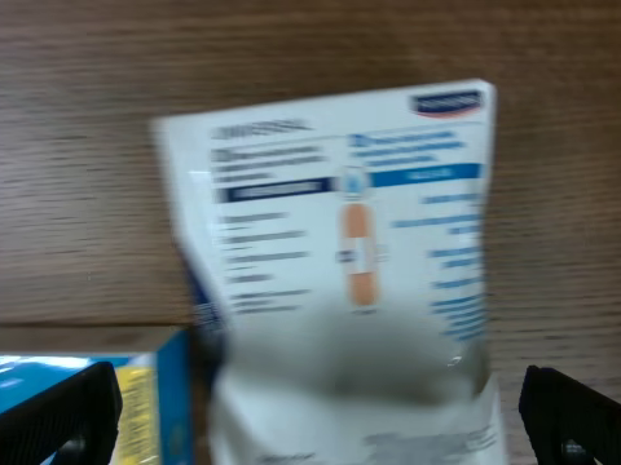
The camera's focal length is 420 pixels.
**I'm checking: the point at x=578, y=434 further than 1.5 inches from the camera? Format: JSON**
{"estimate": true}

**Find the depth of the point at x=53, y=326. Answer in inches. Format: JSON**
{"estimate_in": 6.0}

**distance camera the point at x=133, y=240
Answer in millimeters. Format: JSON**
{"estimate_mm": 147}

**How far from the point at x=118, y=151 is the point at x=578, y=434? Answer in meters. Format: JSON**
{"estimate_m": 0.148}

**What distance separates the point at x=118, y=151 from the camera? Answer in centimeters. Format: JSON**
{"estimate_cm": 14.3}

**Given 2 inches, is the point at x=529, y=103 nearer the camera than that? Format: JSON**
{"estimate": false}

